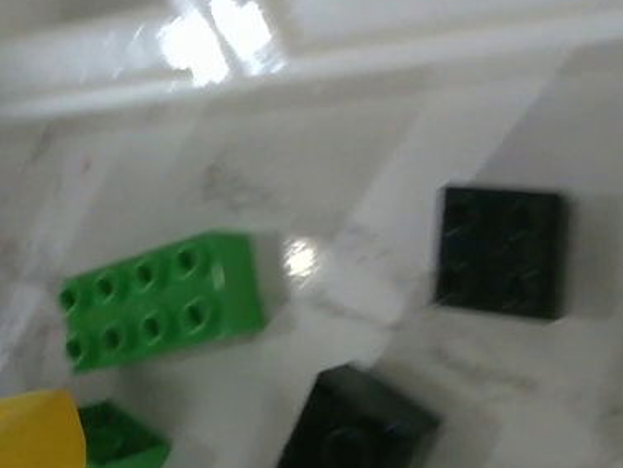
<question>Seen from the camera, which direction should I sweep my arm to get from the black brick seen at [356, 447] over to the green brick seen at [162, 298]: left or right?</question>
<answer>left</answer>
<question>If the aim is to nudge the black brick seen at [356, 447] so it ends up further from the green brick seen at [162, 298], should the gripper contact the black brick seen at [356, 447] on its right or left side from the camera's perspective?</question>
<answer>left</answer>
